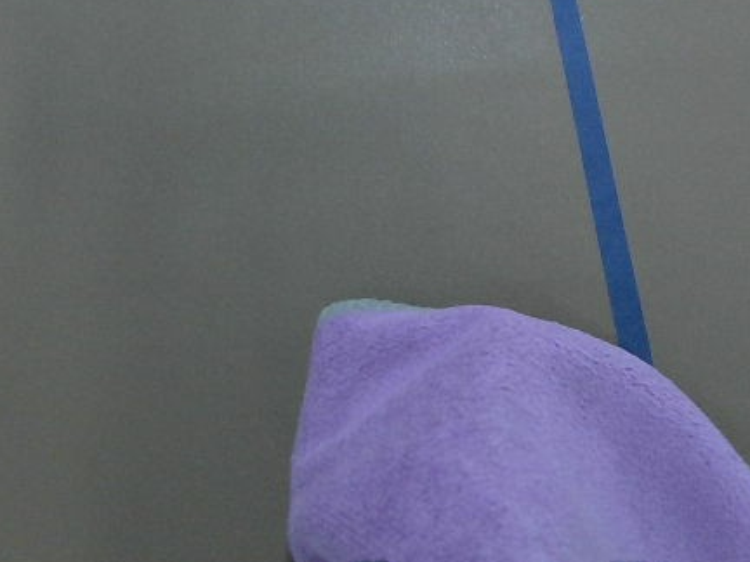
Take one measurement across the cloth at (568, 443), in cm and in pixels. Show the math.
Physical size ≈ 12.3 cm
Endpoints: (294, 443), (730, 443)
Apparent size = 730 − 294 = 436 px
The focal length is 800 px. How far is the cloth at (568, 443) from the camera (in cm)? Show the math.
Depth = focal length × physical size / apparent size = 800 × 12.3 / 436 = 22.6 cm
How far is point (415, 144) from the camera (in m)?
0.284
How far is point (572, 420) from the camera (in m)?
0.222
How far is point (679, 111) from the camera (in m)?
0.292
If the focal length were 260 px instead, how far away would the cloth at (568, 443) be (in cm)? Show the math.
Depth = focal length × physical size / apparent size = 260 × 12.3 / 436 = 7.3 cm
